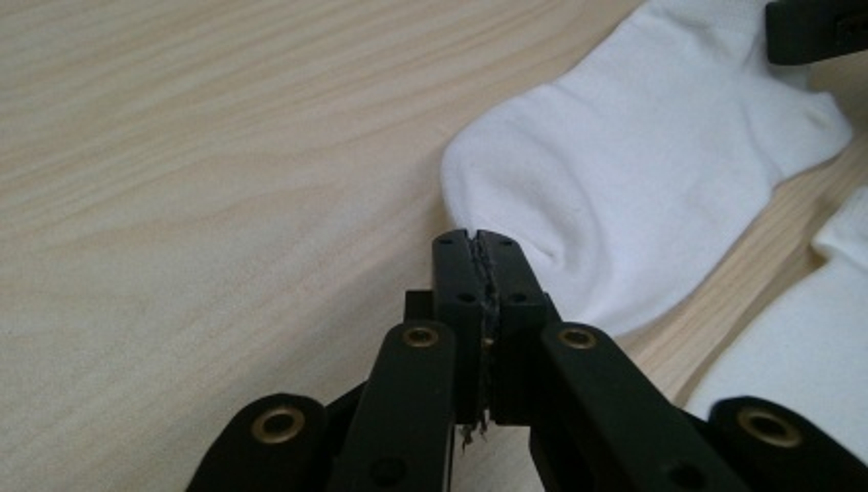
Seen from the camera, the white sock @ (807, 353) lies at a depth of 0.130 m.
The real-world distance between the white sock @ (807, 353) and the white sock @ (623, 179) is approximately 0.073 m.
